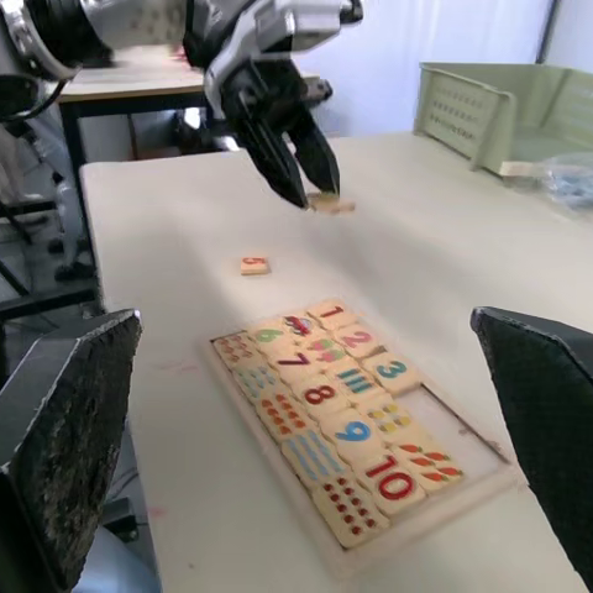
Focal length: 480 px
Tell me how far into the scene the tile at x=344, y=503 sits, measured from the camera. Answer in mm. ~250 mm
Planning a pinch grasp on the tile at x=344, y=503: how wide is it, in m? ~0.027 m
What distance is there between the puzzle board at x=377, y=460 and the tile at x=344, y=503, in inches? ~1.4 in
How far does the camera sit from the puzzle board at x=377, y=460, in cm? ~27.1 cm
